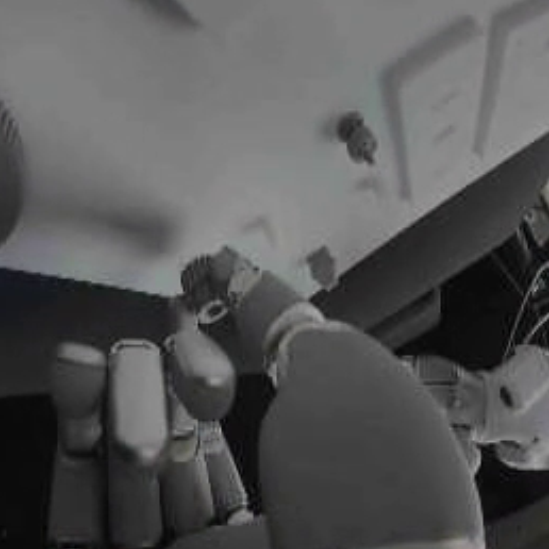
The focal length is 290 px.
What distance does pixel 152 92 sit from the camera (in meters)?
0.087

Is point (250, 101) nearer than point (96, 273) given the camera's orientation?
Yes

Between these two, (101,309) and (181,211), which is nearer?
(181,211)

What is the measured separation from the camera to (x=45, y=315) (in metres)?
0.147

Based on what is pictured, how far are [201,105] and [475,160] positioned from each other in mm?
223

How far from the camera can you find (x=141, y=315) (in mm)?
203

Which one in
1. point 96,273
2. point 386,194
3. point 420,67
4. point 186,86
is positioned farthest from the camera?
point 386,194

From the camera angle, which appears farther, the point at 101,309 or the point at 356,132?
the point at 101,309

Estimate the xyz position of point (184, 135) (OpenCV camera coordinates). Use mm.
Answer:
(-34, -45, 106)

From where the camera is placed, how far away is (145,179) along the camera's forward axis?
11.3 centimetres

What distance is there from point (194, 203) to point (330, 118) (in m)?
0.072

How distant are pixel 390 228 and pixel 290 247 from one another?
109mm

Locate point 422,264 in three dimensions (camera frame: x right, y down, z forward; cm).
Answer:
(23.5, -2.0, 43.2)

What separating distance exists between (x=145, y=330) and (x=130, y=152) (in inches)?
5.96

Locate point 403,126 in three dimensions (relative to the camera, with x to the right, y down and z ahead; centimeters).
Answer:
(6.8, -6.6, 14.3)

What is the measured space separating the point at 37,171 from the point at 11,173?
1.0 cm

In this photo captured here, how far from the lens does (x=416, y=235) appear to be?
0.322 m

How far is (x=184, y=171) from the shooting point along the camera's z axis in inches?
4.70

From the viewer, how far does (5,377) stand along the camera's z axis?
0.161 meters

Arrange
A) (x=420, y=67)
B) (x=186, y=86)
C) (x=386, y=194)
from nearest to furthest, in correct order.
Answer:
(x=186, y=86) → (x=420, y=67) → (x=386, y=194)

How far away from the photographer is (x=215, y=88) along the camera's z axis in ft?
0.321

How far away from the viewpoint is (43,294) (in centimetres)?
13.5

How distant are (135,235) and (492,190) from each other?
1.259 ft
